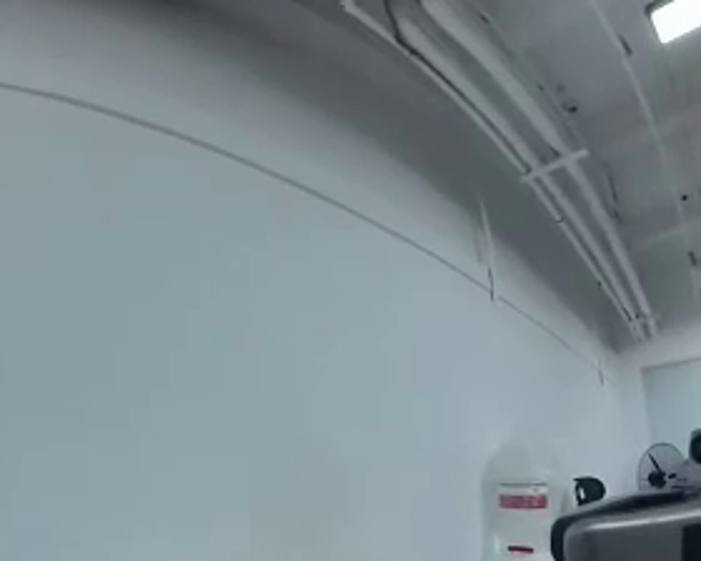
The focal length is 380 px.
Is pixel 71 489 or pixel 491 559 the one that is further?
pixel 491 559

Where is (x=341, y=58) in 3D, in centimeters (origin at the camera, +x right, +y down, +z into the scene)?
(-0.6, -121.8, 207.2)

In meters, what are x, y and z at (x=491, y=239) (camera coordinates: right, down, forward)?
(0.876, -0.275, 2.436)

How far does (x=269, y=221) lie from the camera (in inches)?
46.54

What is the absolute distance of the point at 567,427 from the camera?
2.42 metres

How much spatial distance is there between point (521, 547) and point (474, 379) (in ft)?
2.45

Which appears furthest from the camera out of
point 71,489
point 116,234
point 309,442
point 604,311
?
point 604,311

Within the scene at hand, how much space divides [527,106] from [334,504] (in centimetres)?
193.0

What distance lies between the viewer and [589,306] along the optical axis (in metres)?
3.99

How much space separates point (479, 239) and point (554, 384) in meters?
1.11

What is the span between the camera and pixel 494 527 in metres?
1.37

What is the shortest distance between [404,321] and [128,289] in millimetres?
989

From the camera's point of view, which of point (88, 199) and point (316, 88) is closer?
point (88, 199)

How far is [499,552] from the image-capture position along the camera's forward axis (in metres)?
1.31

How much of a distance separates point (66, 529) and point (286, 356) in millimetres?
699

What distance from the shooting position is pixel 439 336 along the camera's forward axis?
159.2 centimetres

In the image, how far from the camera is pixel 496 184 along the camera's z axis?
2.96 m

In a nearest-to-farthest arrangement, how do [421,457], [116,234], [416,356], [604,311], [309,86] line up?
[116,234] → [421,457] → [416,356] → [309,86] → [604,311]

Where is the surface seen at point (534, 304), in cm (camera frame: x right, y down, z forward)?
(126.7, 11.7, 261.2)

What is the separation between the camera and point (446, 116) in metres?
2.78

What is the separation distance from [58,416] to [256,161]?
99.1 cm

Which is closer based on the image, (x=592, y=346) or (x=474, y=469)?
(x=474, y=469)

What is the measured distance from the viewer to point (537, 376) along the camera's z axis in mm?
2245
